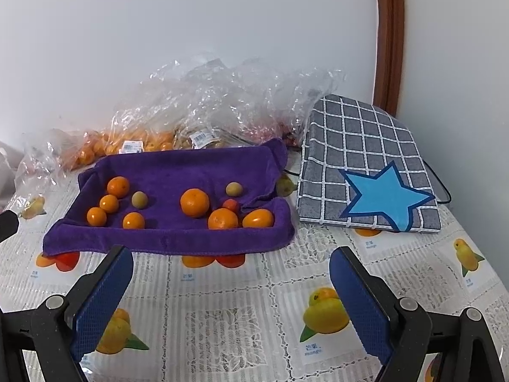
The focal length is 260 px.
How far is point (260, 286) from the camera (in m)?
0.288
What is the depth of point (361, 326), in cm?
7.5
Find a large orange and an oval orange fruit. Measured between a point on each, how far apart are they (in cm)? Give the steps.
Large orange: pixel (194, 202), depth ≈ 37.3 cm
Oval orange fruit: pixel (260, 217), depth ≈ 34.1 cm
Gap across the image ≈ 9.3 cm
Depth gap = 37.3 - 34.1 = 3.2 cm
Straight-line distance = sqrt(gap across the image^2 + depth gap^2) = sqrt(9.3^2 + 3.2^2) = 9.8 cm
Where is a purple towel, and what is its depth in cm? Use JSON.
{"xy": [163, 175], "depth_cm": 48.4}
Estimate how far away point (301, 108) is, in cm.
45.2
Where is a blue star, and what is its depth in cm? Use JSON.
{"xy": [383, 194], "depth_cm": 36.3}
